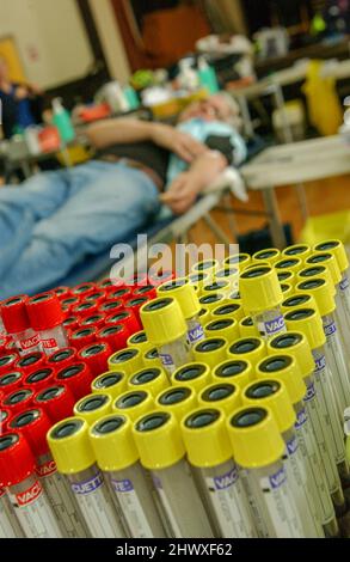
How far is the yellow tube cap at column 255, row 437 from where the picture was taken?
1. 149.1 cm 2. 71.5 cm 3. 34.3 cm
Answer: 3
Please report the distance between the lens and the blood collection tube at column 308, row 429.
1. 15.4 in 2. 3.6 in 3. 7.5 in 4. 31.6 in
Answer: 1
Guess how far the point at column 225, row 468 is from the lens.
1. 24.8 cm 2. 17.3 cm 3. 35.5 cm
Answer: 3
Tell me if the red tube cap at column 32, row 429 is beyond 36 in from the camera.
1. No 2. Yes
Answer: 1
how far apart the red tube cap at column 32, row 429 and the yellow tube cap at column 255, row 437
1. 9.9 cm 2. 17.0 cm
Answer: 1
